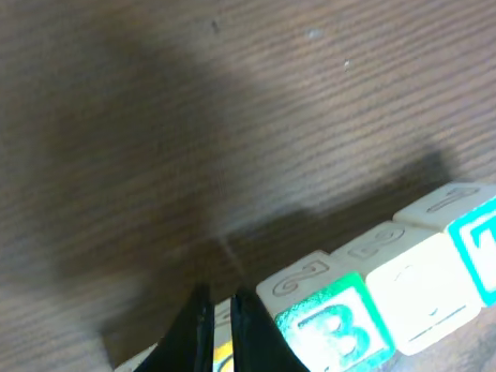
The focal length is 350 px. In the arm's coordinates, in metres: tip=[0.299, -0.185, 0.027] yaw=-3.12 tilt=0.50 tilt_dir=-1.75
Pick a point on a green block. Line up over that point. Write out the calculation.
Green block: at (332, 328)
Going straight down, the gripper lands at: (207, 272)
Gap right in the image ~ 0.036 m
Gap up in the image ~ -0.012 m
Image right, in the arm's axes = (cos(yaw), sin(yaw)) = (cos(-3.12), sin(-3.12)) = (-1.000, -0.022)
Image up, in the arm's axes = (-sin(yaw), cos(yaw)) = (0.022, -1.000)
Move = gap right * image right + gap up * image up = 0.036 * (-1.000, -0.022) + (-0.012) * (0.022, -1.000) = (-0.036, 0.011) m
Goal = tip + move = (0.299, -0.185) + (-0.036, 0.011) = (0.263, -0.174) m
Length of the move = sqrt((-0.036)**2 + 0.011**2) = 0.038 m
Already lined up (within 0.02 m)? 0.038 >= 0.02, so no
